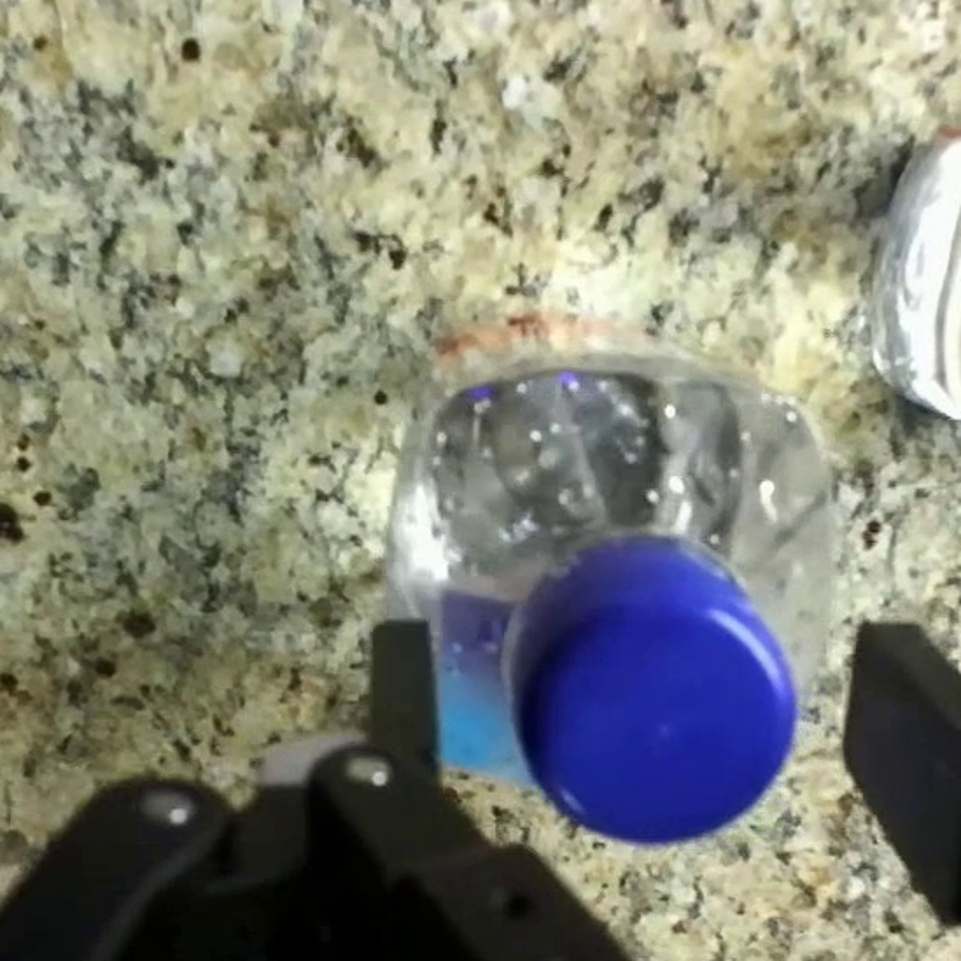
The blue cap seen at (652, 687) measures 0.029 m across.
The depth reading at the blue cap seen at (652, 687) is 0.133 m.
